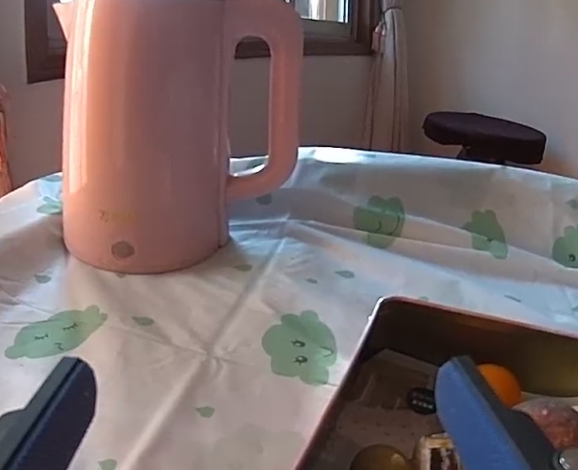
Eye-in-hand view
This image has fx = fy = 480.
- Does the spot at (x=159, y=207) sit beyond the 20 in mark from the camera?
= No
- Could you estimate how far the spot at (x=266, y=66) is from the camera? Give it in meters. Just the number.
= 1.609
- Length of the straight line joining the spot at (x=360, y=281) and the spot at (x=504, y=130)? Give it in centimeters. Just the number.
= 195.7
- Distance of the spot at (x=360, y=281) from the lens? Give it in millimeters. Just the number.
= 346
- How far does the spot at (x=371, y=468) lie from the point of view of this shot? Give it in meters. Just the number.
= 0.170
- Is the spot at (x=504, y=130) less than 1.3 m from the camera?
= No
